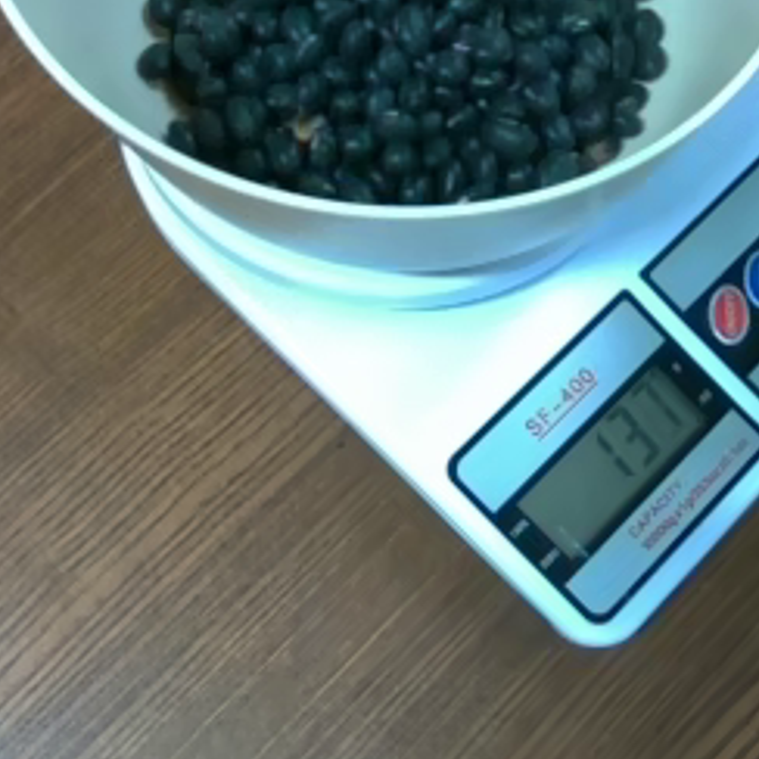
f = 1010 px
How far would I have to move to get from the scale @ (592, 387) to the display @ (645, 427) in a straight line (metres)?
0.017 metres
Teleop here, how wide is the display so I can set the jaws (metres)?
0.021 metres
Please tell me how long the display is. Measure in metres.
0.051 metres
